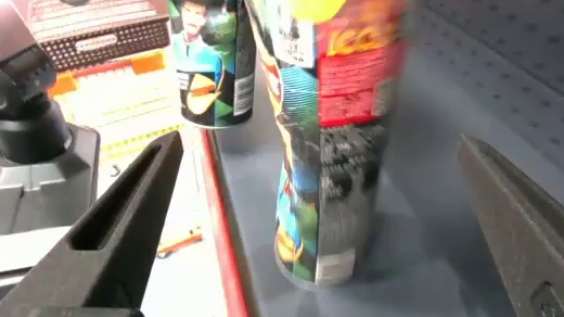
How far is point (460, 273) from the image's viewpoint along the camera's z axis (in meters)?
0.255

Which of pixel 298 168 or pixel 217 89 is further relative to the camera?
pixel 217 89

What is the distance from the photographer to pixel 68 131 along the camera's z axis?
1.722ft

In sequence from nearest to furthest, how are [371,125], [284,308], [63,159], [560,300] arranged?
[560,300] < [371,125] < [284,308] < [63,159]

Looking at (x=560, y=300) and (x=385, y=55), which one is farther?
(x=385, y=55)

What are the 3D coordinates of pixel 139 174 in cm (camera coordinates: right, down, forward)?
(-4.0, 0.4, 10.2)

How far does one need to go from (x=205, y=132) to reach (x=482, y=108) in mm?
306

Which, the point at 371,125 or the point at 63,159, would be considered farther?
the point at 63,159

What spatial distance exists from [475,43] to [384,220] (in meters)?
0.244

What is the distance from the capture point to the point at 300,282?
10.01 inches

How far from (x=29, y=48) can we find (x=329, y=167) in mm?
445

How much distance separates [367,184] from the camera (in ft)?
0.593

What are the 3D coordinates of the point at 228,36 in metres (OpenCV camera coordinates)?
(-0.040, -0.091, 0.266)

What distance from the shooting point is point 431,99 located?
1.332 feet

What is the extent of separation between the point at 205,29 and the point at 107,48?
543 mm

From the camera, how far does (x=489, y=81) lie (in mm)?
377

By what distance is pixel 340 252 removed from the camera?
0.217m

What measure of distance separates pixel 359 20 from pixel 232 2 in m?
0.157

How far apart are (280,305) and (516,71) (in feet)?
1.039

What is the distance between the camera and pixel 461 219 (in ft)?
0.943

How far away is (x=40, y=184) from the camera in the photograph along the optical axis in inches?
18.99

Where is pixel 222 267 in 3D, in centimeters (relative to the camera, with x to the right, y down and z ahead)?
(-4.4, 8.1, 26.6)

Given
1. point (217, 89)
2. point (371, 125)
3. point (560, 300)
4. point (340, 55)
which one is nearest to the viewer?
point (560, 300)
